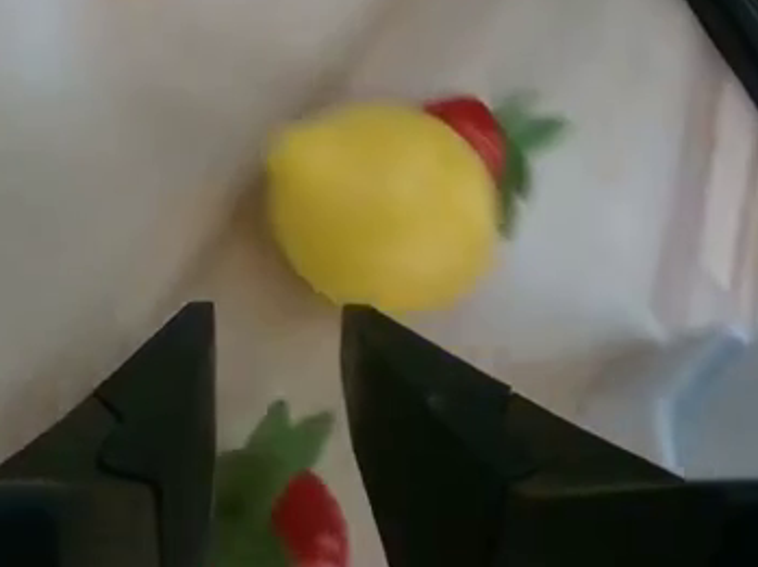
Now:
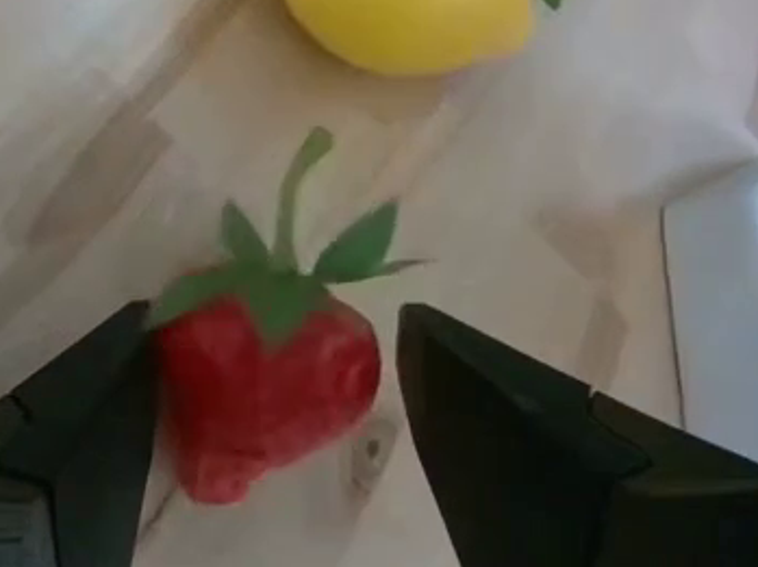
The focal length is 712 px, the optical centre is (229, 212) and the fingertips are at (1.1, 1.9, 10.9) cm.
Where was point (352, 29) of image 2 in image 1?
[342, 274]
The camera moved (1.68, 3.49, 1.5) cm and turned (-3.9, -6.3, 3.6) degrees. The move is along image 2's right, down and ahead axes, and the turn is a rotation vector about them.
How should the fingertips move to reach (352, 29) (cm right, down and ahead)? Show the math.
Match in image 1: (342, 274)
Lens distortion: small
Corrected for the turn = (342, 274) rotated by (3.9, 6.3, -3.6) degrees = (426, 216)
Disparity in y = 216 - 29 = 187 px
Pixels from centre = 216 - 212 = 4 px
Depth = (focal length · move down - pixels from centre · move ahead) / disparity = (712 · 3.49 - 4 · 1.5) / 187 = (2484.88 - 6) / 187 = 2478.88 / 187 = 13.3 cm
Right of the camera = (x - centre x) · depth / focal length = (352 - 229) · 13.3 / 712 = 2.3 cm
Down from the camera = (y - centre y) · depth / focal length = (29 - 212) · 13.3 / 712 = -3.4 cm
Offset = (right, down, depth) - fingertips = (2.3, -3.4, 13.3) - (1.1, 1.9, 10.9) = (1.2, -5.3, 2.4) cm
Between the fingers? no
